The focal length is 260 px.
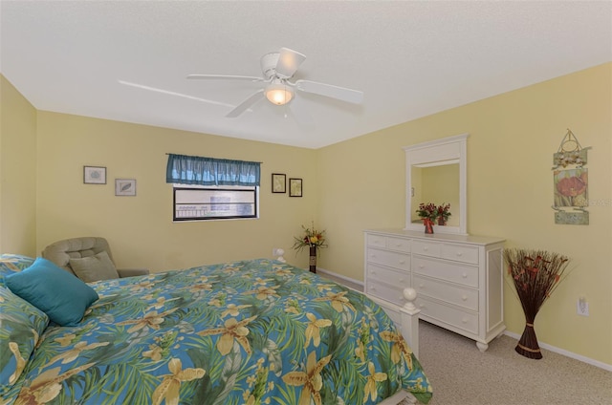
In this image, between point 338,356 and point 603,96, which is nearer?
point 338,356

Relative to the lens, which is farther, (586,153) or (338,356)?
(586,153)

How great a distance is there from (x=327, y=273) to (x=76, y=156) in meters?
4.12

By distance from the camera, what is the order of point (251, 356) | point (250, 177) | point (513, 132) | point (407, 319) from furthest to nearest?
1. point (250, 177)
2. point (513, 132)
3. point (407, 319)
4. point (251, 356)

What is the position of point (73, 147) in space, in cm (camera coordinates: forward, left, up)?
(316, 285, 67)

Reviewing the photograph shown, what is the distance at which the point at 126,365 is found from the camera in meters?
1.05

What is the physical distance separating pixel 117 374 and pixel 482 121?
3.56m

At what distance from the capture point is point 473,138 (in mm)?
2875

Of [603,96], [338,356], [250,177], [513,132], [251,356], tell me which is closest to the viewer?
[251,356]

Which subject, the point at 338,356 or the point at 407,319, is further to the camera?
the point at 407,319

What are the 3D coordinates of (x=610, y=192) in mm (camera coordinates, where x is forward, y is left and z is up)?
(2082, -2455, 81)

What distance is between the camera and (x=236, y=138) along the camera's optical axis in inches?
170

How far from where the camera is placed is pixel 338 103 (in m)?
2.86

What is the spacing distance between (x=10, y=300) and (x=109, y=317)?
413mm

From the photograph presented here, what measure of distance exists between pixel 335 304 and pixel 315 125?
2.64 meters

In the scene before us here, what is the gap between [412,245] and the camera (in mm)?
2938

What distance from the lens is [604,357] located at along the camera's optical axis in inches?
82.3

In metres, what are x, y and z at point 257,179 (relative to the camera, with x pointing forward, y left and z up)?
(4.47, 0.84, 0.41)

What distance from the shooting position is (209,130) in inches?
153

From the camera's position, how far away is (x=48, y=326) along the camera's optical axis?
4.28 ft

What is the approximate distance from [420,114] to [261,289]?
2839 mm

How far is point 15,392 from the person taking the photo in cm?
91

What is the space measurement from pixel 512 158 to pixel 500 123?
1.24 ft
